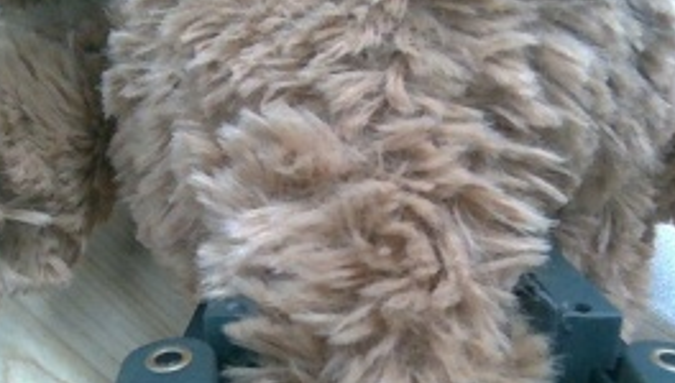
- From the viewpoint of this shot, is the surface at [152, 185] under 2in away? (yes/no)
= no
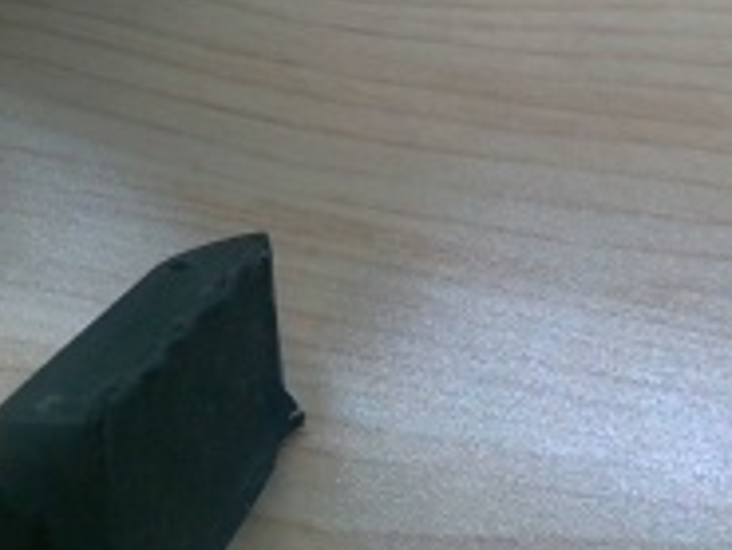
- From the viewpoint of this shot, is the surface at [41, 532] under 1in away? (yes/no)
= no
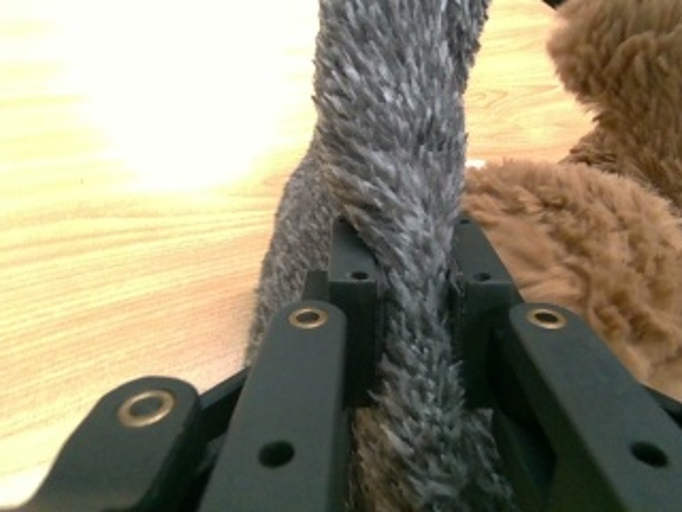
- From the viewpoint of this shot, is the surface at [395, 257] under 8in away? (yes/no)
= yes
